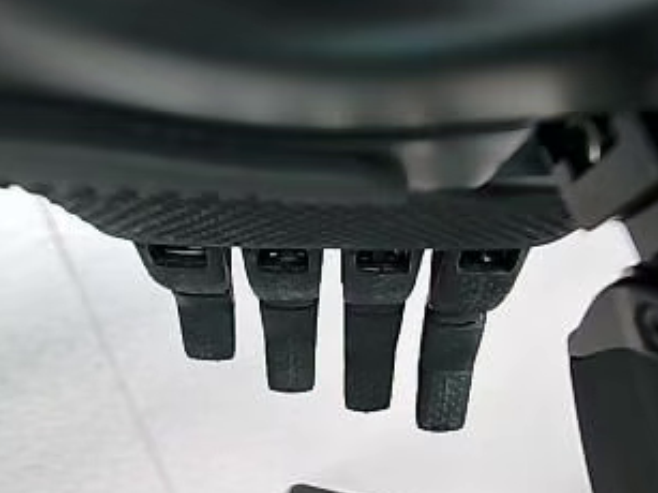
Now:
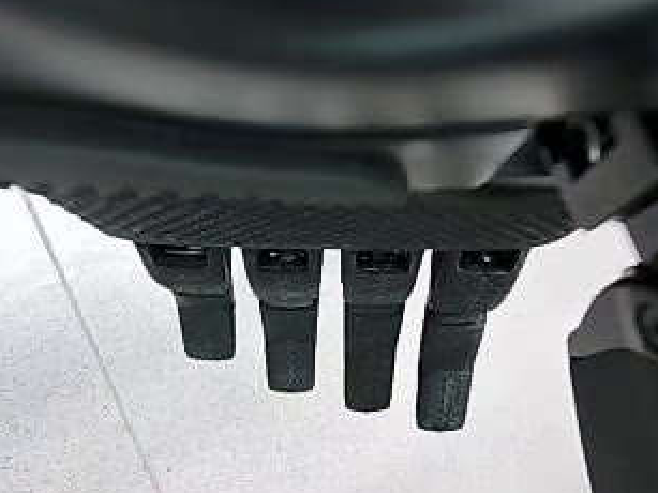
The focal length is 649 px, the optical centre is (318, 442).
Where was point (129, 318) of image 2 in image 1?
[125, 272]
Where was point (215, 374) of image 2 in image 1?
hidden
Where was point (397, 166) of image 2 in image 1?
on the gripper
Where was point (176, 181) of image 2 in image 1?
on the gripper
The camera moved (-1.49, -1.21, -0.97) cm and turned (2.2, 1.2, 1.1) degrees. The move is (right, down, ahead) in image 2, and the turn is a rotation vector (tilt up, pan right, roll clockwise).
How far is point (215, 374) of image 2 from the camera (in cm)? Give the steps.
Same point in image 1: hidden, so can't triangulate
Depth by eye ~ 66.6 cm
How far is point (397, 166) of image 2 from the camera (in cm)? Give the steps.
Same point in image 1: it moves with the camera, so can't triangulate
Depth by eye ~ 6.0 cm
